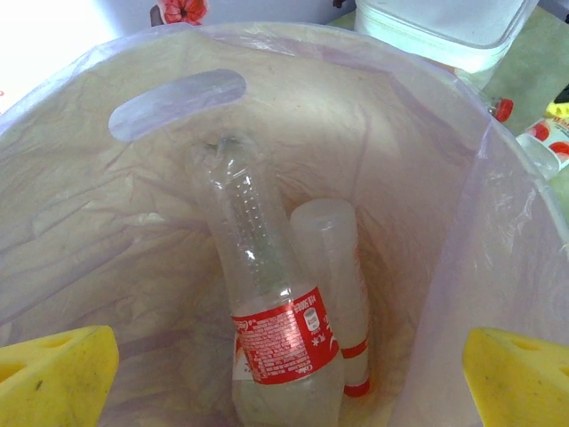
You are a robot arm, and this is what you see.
the spot at pixel <116, 204> distance from lens - 23.2 centimeters
Distance (the spot at pixel <560, 154>, the spot at pixel <418, 125>) - 31.1 centimeters
the spot at pixel <244, 360> vs the spot at pixel <389, 24> nearer camera - the spot at pixel <244, 360>
Euclidean the spot at pixel <116, 204>–the spot at pixel <389, 24> - 45.3 centimeters
